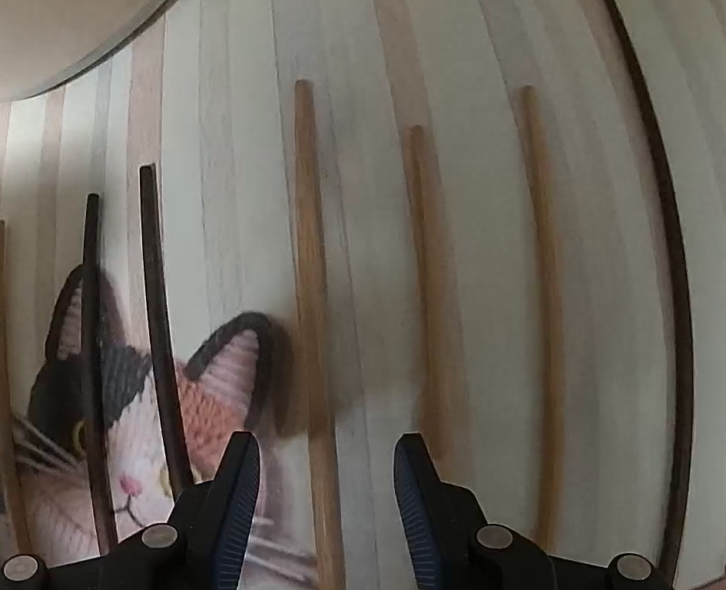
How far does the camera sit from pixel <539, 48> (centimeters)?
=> Close to 15 centimeters.
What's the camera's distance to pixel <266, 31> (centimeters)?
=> Roughly 16 centimeters.
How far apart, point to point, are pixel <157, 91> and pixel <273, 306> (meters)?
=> Around 0.10 meters, point to point.
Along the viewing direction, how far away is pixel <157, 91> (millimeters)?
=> It's 159 millimeters away.
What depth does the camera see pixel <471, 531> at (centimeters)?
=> I'd say 8 centimeters.
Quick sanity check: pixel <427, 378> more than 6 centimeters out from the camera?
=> yes
